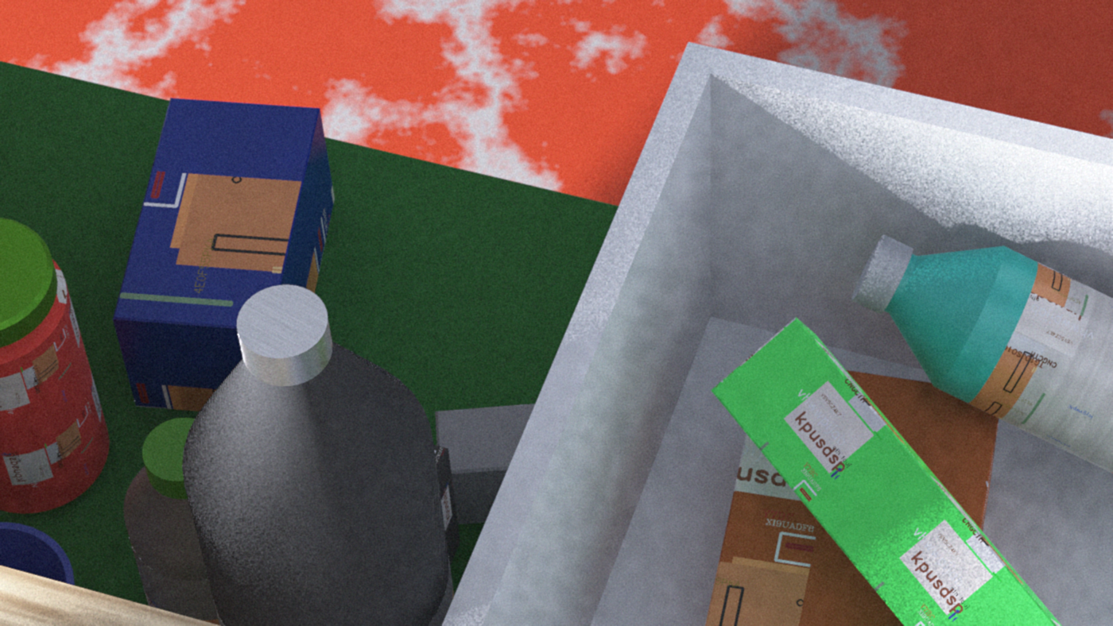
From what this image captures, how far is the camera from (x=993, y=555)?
45.56 inches

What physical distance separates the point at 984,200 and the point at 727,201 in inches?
4.63

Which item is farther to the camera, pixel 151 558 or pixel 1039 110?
pixel 1039 110

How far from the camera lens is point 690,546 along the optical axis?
1.304 m

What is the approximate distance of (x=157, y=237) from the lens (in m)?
1.335

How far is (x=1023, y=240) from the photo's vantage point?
4.132 ft

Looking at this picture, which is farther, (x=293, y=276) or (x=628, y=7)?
(x=628, y=7)

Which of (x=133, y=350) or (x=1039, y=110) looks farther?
(x=1039, y=110)

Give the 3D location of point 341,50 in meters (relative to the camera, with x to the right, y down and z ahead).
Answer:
(-0.168, -0.206, 2.383)

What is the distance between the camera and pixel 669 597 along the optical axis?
4.231ft

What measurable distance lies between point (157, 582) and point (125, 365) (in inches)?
5.56

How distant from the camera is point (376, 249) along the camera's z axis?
55.55 inches

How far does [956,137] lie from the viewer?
1.223 m

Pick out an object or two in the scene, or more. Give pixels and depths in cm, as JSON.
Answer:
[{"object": "box", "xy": [218, 240], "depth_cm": 133.2}]

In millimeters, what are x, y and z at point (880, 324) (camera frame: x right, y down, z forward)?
(142, 5, 1338)

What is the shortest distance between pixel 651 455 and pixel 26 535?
0.896 ft

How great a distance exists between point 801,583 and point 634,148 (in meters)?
1.121

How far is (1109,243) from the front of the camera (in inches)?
48.92
